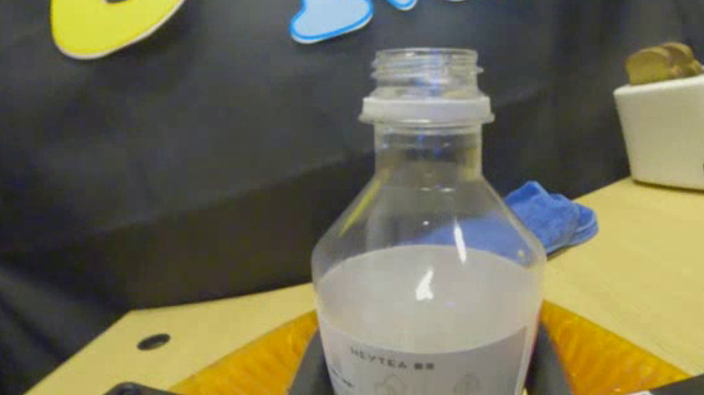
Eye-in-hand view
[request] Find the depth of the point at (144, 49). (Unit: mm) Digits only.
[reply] 563
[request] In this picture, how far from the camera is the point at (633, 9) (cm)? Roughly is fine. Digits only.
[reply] 51
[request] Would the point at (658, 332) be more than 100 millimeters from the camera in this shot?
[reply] yes
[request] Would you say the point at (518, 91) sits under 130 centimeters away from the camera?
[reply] yes
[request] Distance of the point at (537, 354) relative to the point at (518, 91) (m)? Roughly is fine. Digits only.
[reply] 0.54
